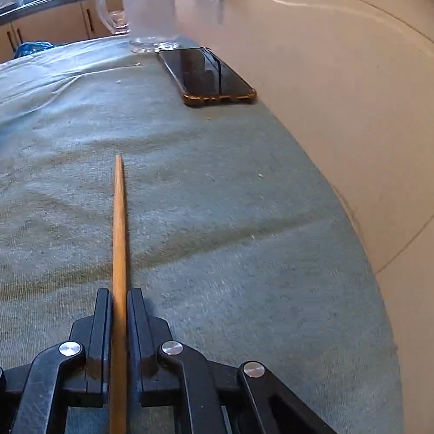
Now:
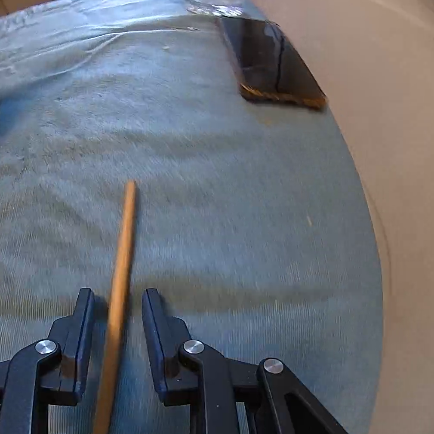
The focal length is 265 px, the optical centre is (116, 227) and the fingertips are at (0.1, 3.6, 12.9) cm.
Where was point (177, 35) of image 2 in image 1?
[126, 71]
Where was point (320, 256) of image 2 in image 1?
[278, 195]
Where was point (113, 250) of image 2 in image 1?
[102, 223]
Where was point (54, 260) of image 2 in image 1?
[47, 241]
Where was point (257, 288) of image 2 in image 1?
[231, 226]
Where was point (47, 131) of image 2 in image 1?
[28, 152]
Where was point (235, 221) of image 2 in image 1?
[199, 186]
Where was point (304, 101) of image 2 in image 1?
[238, 98]
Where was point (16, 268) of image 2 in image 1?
[12, 256]
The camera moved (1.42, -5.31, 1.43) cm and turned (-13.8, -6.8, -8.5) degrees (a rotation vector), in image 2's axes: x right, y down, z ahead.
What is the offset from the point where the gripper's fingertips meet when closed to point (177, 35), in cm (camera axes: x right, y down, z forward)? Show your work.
In image 1: (126, 71)
Lens distortion: too large to triangulate
Depth by eye ≈ 22.1 cm
Right of the camera ≈ 6.5 cm
Down from the camera ≈ -20.5 cm
From the fingertips = (right, down, depth) - fingertips = (6.5, -20.5, 22.1) - (0.1, 3.6, 12.9) = (6.4, -24.1, 9.2) cm
Between the fingers? no
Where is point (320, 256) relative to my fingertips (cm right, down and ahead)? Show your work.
In image 1: (278, 195)
Lens distortion: too large to triangulate
Depth by eye ≈ 11.8 cm
Right of the camera ≈ 11.7 cm
Down from the camera ≈ 1.6 cm
From the fingertips = (right, down, depth) - fingertips = (11.7, 1.6, 11.8) - (0.1, 3.6, 12.9) = (11.6, -2.0, -1.1) cm
Between the fingers? no
